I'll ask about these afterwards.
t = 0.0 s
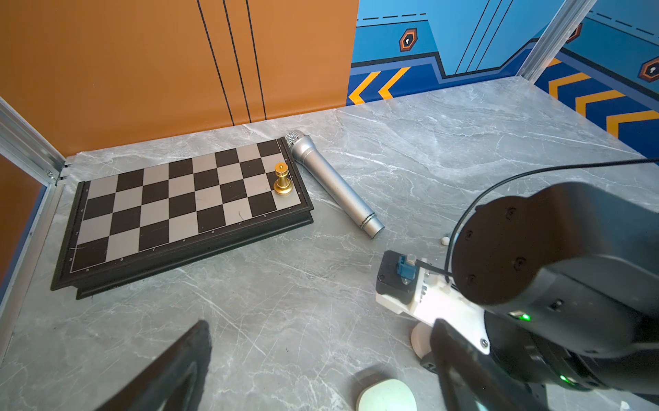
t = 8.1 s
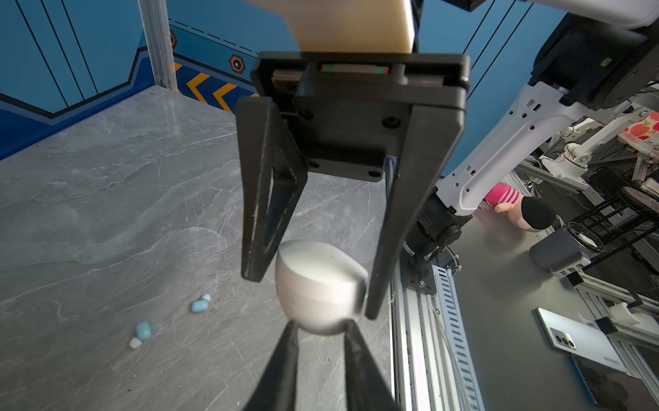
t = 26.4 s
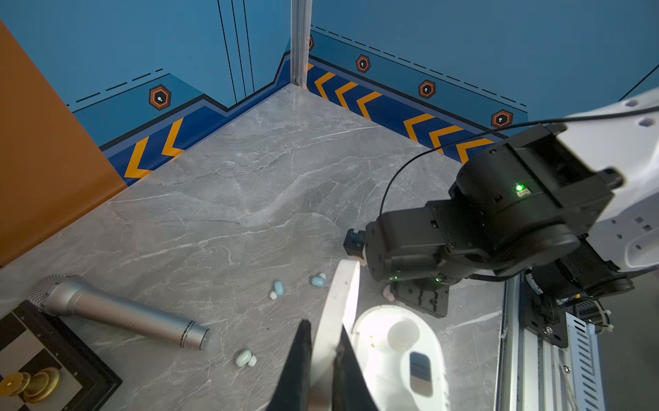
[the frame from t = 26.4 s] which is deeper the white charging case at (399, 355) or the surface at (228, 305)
the surface at (228, 305)
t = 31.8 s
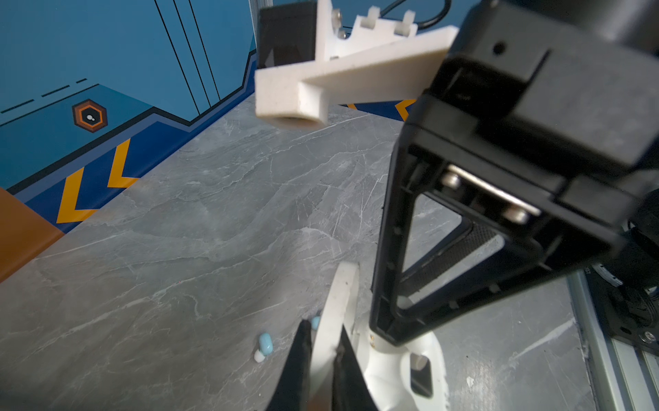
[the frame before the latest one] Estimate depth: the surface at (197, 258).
0.394 metres
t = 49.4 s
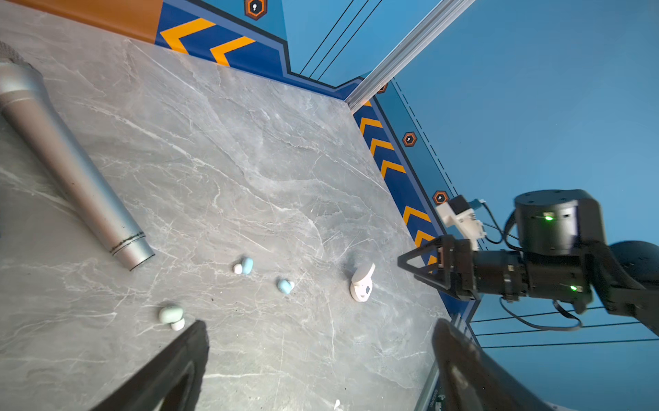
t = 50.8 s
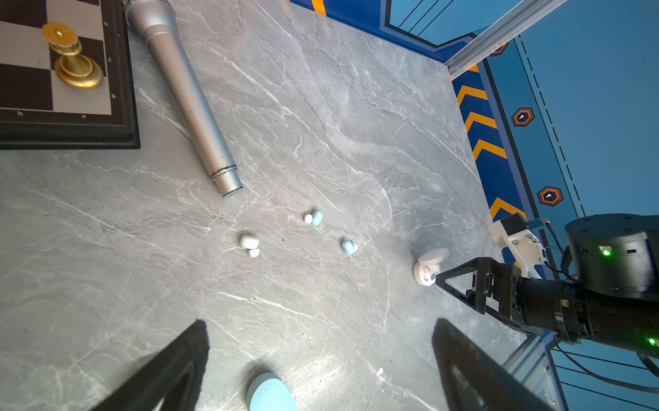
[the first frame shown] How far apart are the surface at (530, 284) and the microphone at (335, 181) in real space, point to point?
0.292 metres
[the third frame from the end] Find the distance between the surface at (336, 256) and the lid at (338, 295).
0.257 metres
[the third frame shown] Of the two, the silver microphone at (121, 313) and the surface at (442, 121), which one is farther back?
the surface at (442, 121)
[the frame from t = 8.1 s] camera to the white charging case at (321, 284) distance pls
0.090 metres
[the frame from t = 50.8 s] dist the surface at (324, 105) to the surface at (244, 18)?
0.167 metres
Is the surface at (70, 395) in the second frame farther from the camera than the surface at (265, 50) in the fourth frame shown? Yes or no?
yes
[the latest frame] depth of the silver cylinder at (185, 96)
0.250 metres
